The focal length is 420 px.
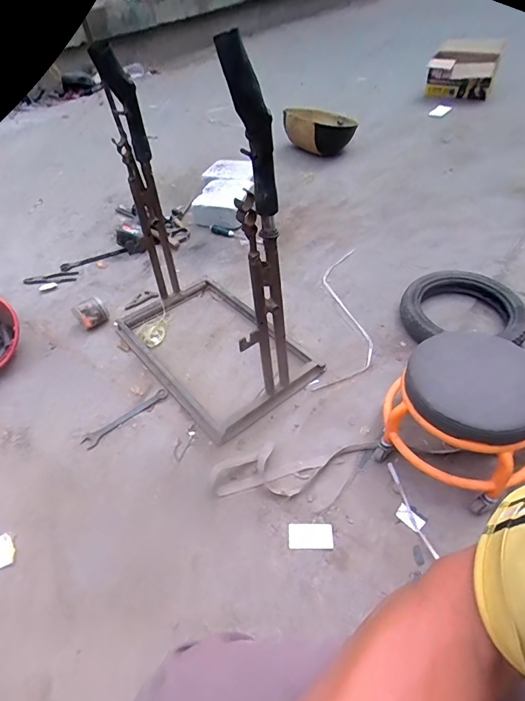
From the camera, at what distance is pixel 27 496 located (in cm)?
94.9

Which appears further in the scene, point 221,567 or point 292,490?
point 292,490

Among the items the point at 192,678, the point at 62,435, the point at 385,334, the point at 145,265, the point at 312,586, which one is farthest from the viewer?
the point at 145,265

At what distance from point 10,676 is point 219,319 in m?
0.922

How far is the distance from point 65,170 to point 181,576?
185.6 centimetres

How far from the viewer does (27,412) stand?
1.105 m

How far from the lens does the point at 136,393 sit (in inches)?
44.51

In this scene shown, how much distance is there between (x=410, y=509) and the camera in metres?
0.889

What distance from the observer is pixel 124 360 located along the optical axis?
1.201 meters

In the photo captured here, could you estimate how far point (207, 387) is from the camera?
1.129 m

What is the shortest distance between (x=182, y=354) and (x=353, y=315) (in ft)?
1.727

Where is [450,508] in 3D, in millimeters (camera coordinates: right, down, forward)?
(388, 326, 875)

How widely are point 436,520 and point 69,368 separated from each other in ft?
3.288

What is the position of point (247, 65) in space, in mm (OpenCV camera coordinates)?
(-20, -386, 575)

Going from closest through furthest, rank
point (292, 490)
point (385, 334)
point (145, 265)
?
point (292, 490)
point (385, 334)
point (145, 265)

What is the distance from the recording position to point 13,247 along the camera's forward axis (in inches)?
61.92

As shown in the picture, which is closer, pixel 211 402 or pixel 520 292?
pixel 211 402

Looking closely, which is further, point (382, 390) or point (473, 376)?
point (382, 390)

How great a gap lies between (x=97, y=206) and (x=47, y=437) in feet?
3.515

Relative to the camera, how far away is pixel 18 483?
971 millimetres

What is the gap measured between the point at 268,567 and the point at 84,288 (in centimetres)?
103.6

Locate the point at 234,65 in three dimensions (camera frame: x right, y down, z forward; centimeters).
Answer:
(-3.8, -38.1, 56.8)

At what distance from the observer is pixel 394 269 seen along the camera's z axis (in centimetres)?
141.7
